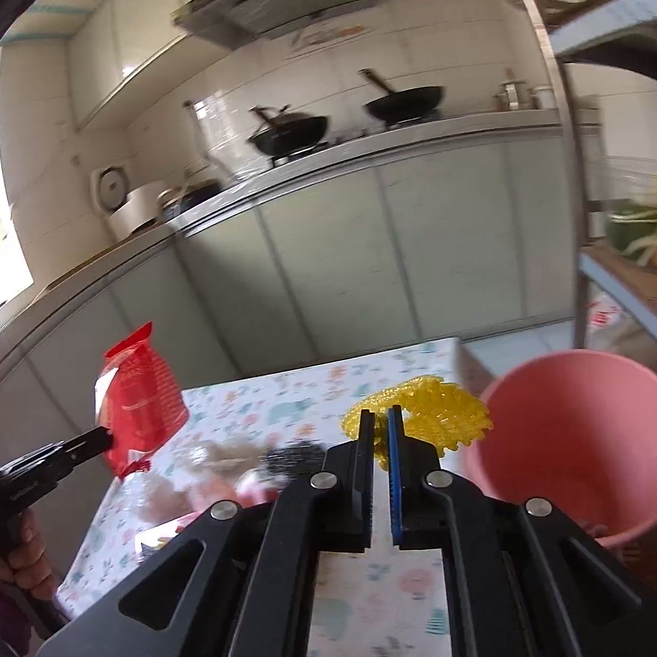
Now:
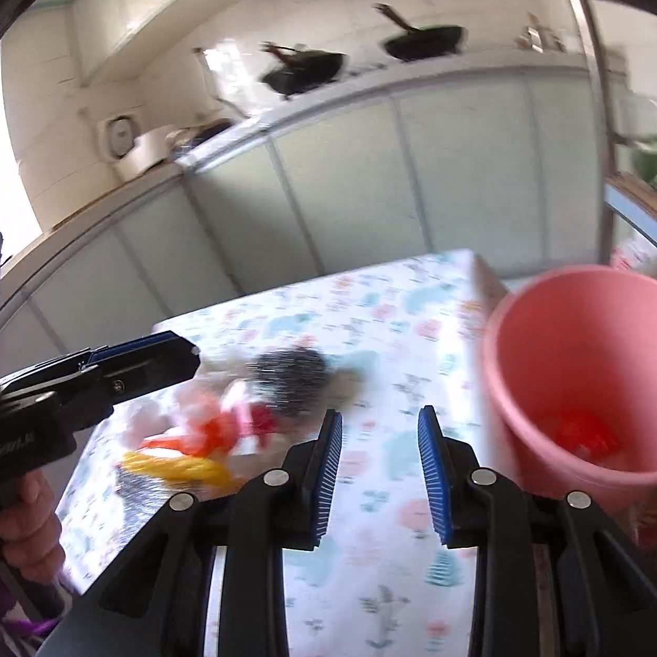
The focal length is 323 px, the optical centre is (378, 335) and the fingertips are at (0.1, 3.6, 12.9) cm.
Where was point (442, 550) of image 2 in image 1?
[437, 606]
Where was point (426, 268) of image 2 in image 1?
[413, 359]
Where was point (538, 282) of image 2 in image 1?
[517, 367]
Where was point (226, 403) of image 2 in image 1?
[241, 488]
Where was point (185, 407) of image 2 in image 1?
[202, 490]
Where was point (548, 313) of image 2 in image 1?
[525, 395]
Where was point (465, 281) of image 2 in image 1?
[449, 372]
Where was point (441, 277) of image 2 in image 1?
[427, 368]
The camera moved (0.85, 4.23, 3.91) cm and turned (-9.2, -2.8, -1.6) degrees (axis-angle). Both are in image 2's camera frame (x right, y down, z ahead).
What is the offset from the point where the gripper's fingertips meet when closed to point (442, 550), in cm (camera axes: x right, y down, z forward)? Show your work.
Match in image 1: (437, 606)
Lens distortion: too large to triangulate
Depth ≈ 14.7 cm
Right of the camera ≈ 3.6 cm
Down from the camera ≈ 11.9 cm
From the fingertips = (right, down, depth) − fingertips = (3.6, 11.9, 14.7) − (0.1, 3.6, 12.9) = (3.5, 8.3, 1.8) cm
Between the fingers? no
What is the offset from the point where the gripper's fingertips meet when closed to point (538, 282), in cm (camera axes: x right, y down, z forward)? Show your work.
Match in image 1: (517, 367)
Lens distortion: too large to triangulate
Depth ≈ 27.4 cm
Right of the camera ≈ 15.0 cm
Down from the camera ≈ -5.0 cm
From the fingertips = (right, down, depth) − fingertips = (15.0, -5.0, 27.4) − (0.1, 3.6, 12.9) = (14.9, -8.6, 14.5) cm
Between the fingers? no
